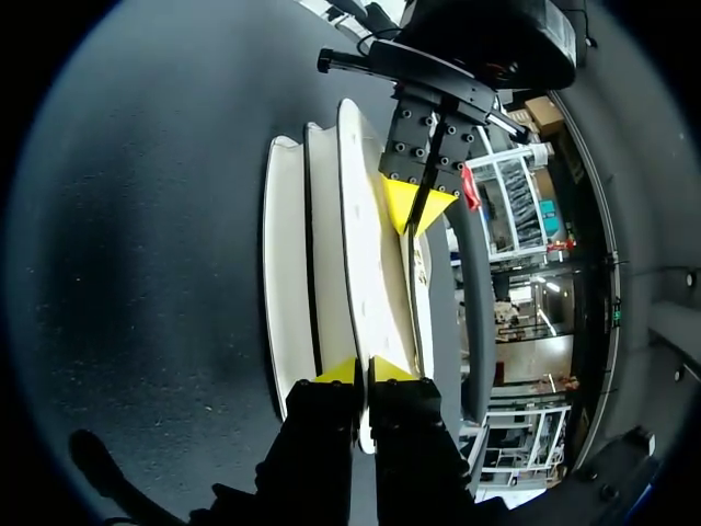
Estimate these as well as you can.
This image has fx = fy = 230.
In the depth comparison of the spot at pixel [222, 421] and the spot at pixel [496, 255], the closer one is the spot at pixel [222, 421].
In camera coordinates, the spot at pixel [554, 267] has a depth of 186 cm.
The camera sees the spot at pixel [236, 282] at a depth of 11 cm.
From the camera's viewpoint, the farther of the spot at pixel [493, 446] and the spot at pixel [272, 429] is the spot at pixel [493, 446].
The spot at pixel [285, 158] appears at a camera distance of 14 cm.
